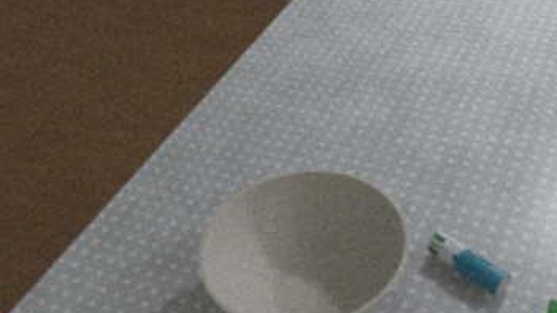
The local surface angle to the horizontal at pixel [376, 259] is 47 degrees.
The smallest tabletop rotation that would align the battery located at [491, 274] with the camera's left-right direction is 50 degrees.
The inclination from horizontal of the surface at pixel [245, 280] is 44 degrees.
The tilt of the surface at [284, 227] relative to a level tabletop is 48 degrees.
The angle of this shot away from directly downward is 50 degrees.
